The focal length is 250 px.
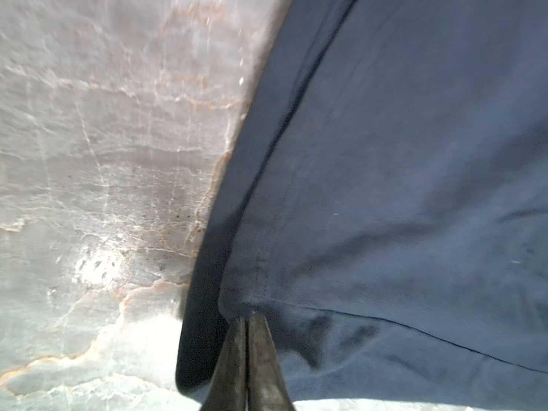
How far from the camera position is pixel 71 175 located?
94 millimetres

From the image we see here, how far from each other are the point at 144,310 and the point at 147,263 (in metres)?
0.022

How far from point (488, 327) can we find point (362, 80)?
0.166 meters

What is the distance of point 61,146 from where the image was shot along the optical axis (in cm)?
9.1

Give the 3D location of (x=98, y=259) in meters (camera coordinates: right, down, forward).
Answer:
(-0.077, 0.022, 0.103)

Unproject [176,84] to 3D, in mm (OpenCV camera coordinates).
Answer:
(-42, -49, 102)

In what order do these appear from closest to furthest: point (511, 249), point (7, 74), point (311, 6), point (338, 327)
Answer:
1. point (7, 74)
2. point (311, 6)
3. point (338, 327)
4. point (511, 249)

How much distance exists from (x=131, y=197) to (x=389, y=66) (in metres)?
0.132

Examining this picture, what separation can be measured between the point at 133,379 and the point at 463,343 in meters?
0.198

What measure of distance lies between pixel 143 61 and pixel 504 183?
0.194 m

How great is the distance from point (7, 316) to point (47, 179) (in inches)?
2.25

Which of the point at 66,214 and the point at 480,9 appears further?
the point at 480,9

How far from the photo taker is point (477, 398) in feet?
0.630

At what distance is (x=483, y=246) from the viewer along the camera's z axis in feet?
0.517

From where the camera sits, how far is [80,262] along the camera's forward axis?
101 mm

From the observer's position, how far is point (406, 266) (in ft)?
0.458

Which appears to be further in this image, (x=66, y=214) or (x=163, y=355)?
(x=163, y=355)

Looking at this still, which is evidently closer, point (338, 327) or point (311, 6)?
point (311, 6)

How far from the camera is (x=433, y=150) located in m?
0.133

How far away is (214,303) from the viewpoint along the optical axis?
0.123 m

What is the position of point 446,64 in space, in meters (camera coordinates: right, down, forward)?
(0.083, -0.064, 0.128)

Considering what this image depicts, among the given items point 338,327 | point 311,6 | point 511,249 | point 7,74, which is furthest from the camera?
point 511,249

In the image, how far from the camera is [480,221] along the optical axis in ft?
0.497
